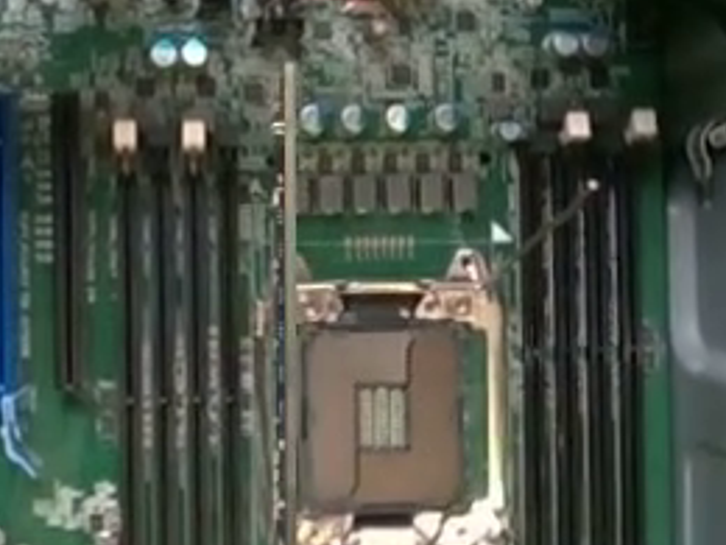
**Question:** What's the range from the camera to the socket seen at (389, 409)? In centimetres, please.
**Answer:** 34.8 cm

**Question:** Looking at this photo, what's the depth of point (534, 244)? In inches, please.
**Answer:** 13.9 in

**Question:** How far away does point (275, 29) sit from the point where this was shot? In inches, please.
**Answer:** 13.2 in

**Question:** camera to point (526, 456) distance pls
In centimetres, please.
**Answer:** 35.6 cm

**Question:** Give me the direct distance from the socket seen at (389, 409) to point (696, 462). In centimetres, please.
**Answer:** 9.3 cm

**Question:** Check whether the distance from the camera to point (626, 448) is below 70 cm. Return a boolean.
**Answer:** True

